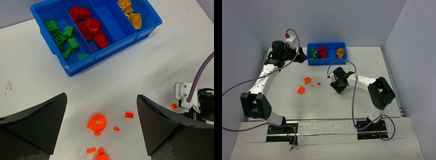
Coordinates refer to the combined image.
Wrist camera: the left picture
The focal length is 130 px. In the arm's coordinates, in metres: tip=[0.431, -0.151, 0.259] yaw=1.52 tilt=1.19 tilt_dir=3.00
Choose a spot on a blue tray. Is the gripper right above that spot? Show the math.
Blue tray: at (110, 21)
Spot straight below the gripper: (86, 111)
Gap right in the picture ≈ 0.068 m
Gap up in the picture ≈ 0.320 m
Picture right, in the arm's axes = (cos(yaw), sin(yaw)) = (cos(1.52), sin(1.52)) = (0.051, 0.999)
Picture up, in the arm's axes = (-sin(yaw), cos(yaw)) = (-0.999, 0.051)
Move = gap right * picture right + gap up * picture up = 0.068 * (0.051, 0.999) + 0.320 * (-0.999, 0.051) = (-0.316, 0.084) m
New position = tip + move = (0.431, -0.151) + (-0.316, 0.084) = (0.115, -0.067) m
Distance to move = sqrt((-0.316)^2 + 0.084^2) = 0.327 m
Lined up (within 0.02 m)? 0.327 >= 0.02, so no
